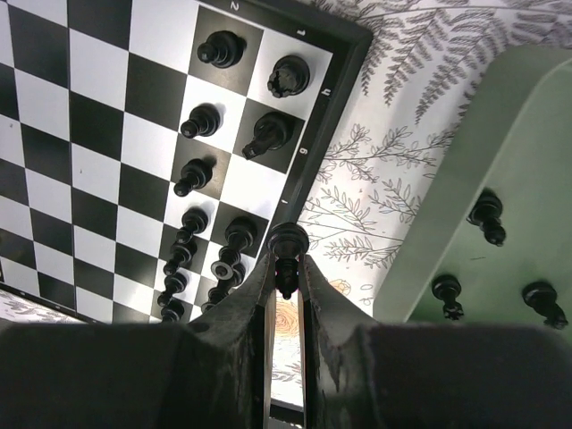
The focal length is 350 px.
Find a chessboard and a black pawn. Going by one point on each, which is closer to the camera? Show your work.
Chessboard: at (105, 80), depth ≈ 18.2 cm
Black pawn: at (221, 51), depth ≈ 15.4 cm
Depths: 15.4 < 18.2
Answer: black pawn
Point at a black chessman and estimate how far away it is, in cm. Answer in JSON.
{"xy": [241, 231], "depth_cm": 20.7}
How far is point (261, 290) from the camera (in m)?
0.103
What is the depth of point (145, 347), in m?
0.032
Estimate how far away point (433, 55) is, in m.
0.163
